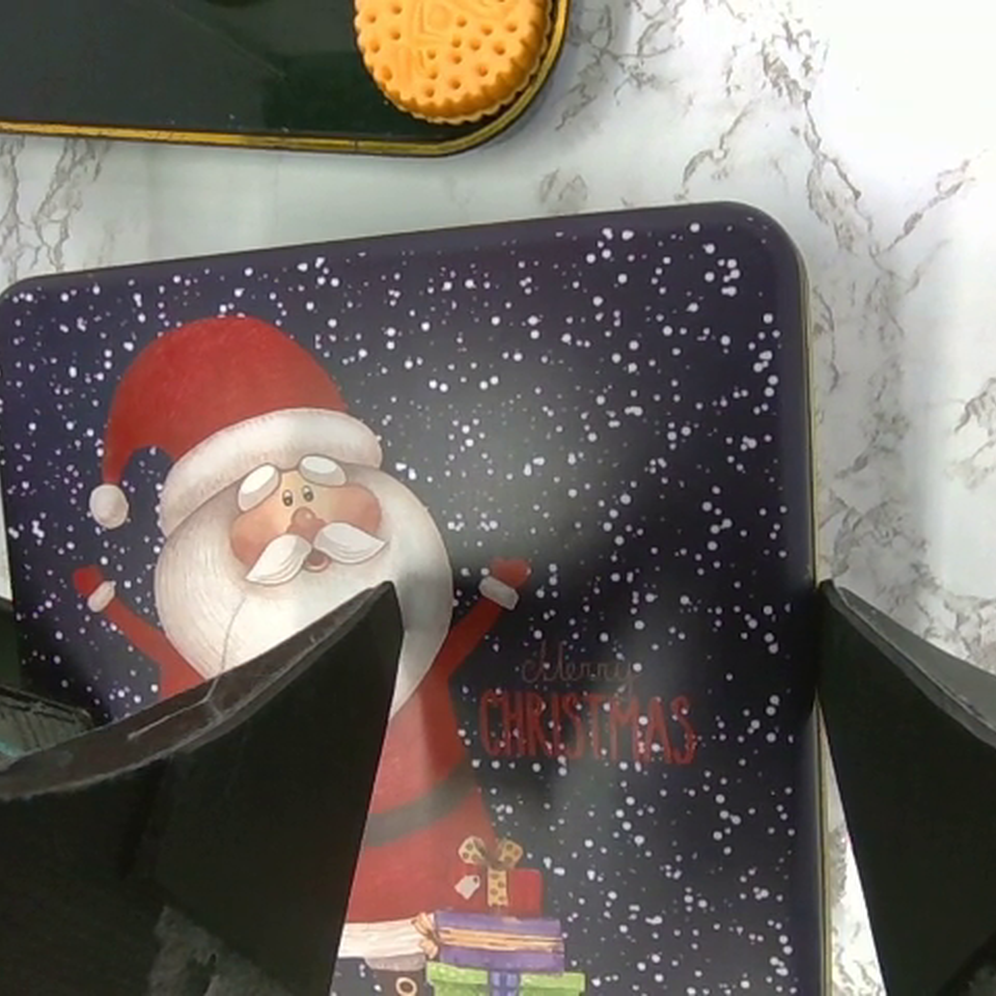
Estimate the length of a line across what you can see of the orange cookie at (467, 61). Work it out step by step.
Actual span ≈ 4.3 cm
Edge pixels: (366, 61), (540, 61)
Span in the image = 540 − 366 = 174 px
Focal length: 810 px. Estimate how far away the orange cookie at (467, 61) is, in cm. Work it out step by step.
Distance = focal length × actual span / span in the image = 810 × 4.3 / 174 = 20.0 cm
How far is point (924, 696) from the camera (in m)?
0.095
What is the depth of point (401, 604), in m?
0.153
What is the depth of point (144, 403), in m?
0.161
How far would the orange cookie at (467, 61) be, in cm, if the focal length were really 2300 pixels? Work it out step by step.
Distance = focal length × actual span / span in the image = 2300 × 4.3 / 174 = 56.8 cm
